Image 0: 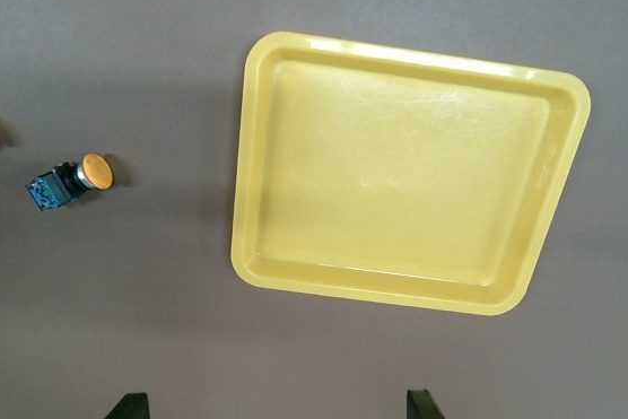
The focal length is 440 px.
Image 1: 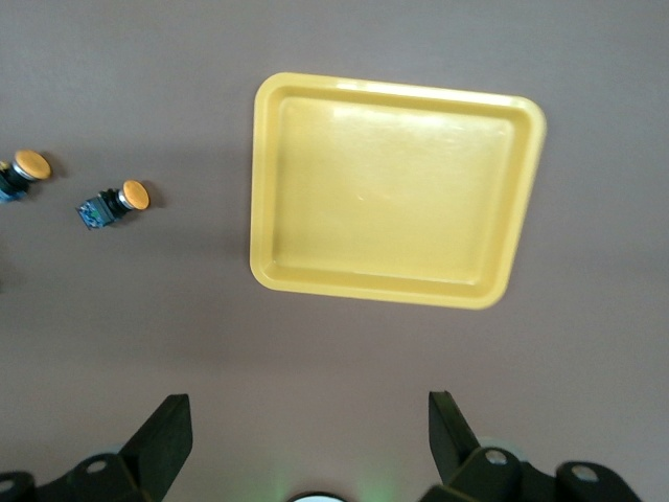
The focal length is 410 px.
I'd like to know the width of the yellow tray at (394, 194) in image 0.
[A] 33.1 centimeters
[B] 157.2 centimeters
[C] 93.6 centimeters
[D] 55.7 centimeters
[A] 33.1 centimeters
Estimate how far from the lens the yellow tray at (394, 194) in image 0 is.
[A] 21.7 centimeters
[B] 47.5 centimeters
[B] 47.5 centimeters
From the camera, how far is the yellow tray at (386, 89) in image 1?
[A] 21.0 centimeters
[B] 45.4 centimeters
[B] 45.4 centimeters
